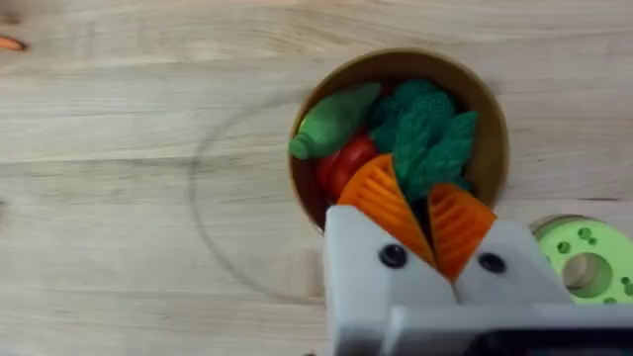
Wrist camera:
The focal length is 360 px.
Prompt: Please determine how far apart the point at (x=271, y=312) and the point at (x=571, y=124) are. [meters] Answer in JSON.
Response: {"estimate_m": 0.330}

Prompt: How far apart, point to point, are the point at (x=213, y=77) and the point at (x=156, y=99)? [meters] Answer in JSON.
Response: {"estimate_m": 0.067}

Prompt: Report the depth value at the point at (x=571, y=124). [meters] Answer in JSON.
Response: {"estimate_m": 0.329}

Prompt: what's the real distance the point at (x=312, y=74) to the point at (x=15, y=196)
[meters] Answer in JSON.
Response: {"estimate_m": 0.354}

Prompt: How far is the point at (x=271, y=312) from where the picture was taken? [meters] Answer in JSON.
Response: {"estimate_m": 0.348}

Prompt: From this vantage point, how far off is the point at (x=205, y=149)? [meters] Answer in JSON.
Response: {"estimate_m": 0.376}

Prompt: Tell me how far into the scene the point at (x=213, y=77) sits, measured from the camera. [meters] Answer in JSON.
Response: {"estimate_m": 0.384}

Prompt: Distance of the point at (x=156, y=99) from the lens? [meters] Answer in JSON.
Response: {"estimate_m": 0.390}

